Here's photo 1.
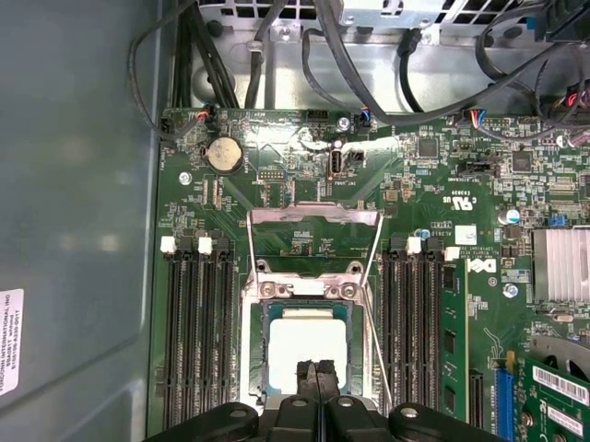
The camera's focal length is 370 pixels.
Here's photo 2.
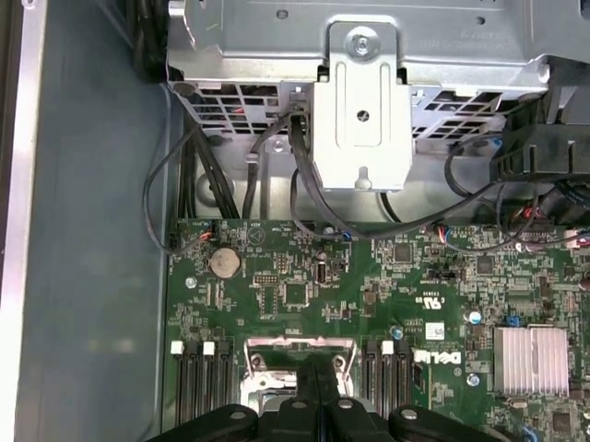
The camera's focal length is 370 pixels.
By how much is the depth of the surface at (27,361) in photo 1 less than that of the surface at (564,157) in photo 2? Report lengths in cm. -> 6.9cm.
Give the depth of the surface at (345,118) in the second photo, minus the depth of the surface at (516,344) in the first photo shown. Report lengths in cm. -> -3.5cm.
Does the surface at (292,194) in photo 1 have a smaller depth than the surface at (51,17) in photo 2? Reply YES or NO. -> NO.
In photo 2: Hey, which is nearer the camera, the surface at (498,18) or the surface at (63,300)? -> The surface at (63,300).
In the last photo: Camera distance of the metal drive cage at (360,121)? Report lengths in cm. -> 17.8cm.
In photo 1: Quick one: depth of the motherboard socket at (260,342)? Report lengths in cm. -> 21.0cm.
